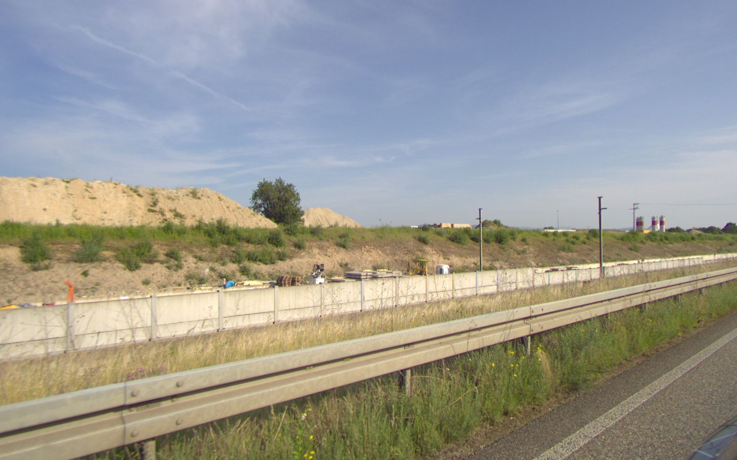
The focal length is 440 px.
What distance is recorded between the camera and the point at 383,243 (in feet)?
211

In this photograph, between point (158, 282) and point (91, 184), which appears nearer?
point (158, 282)

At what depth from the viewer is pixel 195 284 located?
1623 inches

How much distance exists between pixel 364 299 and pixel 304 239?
121 ft

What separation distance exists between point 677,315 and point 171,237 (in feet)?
157

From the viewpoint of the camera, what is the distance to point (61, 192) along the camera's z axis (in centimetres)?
5427

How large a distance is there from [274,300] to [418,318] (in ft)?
25.9

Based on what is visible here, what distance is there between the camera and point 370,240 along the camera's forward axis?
6427 cm

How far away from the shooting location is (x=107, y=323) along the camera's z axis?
1443 cm

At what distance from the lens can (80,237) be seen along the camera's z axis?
41738 millimetres

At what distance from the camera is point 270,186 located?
79401 millimetres

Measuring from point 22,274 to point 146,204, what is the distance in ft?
85.7

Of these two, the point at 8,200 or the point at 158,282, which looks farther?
the point at 8,200

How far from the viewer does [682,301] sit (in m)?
8.31

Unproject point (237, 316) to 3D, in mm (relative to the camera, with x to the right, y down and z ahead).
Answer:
(-5348, 3386, 17521)

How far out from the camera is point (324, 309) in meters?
20.4

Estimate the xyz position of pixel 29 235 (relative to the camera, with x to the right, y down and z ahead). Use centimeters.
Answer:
(-3130, 46, 3938)

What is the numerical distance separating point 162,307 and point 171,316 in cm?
48

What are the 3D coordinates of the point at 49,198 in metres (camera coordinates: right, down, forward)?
(-39.17, -3.71, 52.55)

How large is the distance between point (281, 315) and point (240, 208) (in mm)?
53564

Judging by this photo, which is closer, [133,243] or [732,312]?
[732,312]

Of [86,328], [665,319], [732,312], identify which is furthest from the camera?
[86,328]

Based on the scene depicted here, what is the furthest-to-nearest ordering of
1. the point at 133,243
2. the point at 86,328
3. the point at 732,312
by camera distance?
1. the point at 133,243
2. the point at 86,328
3. the point at 732,312
